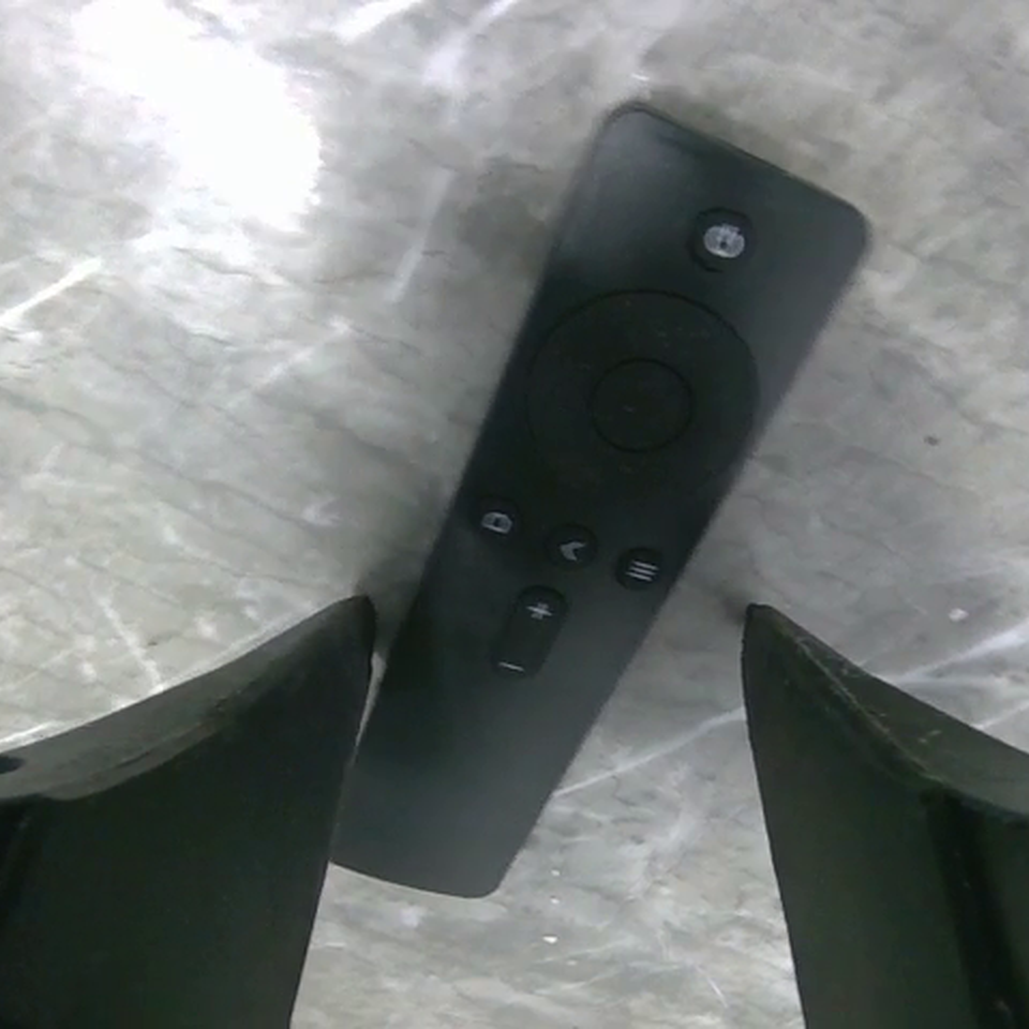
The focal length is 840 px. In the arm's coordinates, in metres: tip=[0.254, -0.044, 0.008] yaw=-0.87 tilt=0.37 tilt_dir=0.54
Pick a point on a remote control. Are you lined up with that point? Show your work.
Remote control: at (699, 269)
Spot straight below the gripper: (555, 619)
Gap right in the image ≈ 0.019 m
Gap up in the image ≈ 0.063 m
Image right, in the arm's axes = (cos(yaw), sin(yaw)) = (cos(-0.87), sin(-0.87)) = (0.645, -0.764)
Image up, in the arm's axes = (-sin(yaw), cos(yaw)) = (0.764, 0.645)
Move = gap right * image right + gap up * image up = 0.019 * (0.645, -0.764) + 0.063 * (0.764, 0.645) = (0.060, 0.026) m
New position = tip + move = (0.254, -0.044) + (0.060, 0.026) = (0.314, -0.018) m
Distance to move = sqrt(0.060^2 + 0.026^2) = 0.065 m
Lined up (within 0.02 m)? 0.065 >= 0.02, so no
